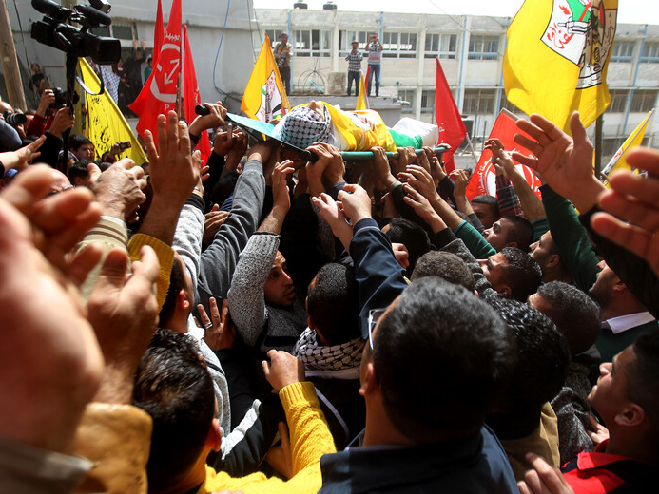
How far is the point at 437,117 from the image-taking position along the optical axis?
634 centimetres

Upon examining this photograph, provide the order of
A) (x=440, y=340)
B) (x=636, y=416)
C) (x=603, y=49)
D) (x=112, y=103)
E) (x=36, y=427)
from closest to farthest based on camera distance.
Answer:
1. (x=36, y=427)
2. (x=440, y=340)
3. (x=636, y=416)
4. (x=603, y=49)
5. (x=112, y=103)

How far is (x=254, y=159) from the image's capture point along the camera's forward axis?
278cm

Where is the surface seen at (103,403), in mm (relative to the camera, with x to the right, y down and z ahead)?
(-377, 261, 759)

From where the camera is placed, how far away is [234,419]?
1.73m

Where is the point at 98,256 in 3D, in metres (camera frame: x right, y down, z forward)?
(-0.37, 0.01, 0.74)

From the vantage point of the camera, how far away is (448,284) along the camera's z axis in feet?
3.62

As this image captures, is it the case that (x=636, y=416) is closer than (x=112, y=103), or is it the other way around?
(x=636, y=416)

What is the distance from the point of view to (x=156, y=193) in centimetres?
157

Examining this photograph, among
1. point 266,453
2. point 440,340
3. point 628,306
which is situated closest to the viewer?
point 440,340

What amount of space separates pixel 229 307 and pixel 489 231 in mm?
2478

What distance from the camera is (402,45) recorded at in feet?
80.0

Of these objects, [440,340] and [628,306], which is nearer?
[440,340]

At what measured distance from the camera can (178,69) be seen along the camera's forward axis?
426 centimetres

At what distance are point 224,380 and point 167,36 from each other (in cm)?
392

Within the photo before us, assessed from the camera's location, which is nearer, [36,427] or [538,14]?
[36,427]

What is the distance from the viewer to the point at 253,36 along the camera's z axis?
1585cm

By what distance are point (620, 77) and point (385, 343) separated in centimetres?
2958

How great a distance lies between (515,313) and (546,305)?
25.2 inches

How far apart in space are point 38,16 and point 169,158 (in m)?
15.2

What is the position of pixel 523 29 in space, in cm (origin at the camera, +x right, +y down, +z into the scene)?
(172, -193, 388)

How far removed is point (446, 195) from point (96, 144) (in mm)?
3668

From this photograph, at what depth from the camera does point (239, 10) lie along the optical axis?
15.1 meters
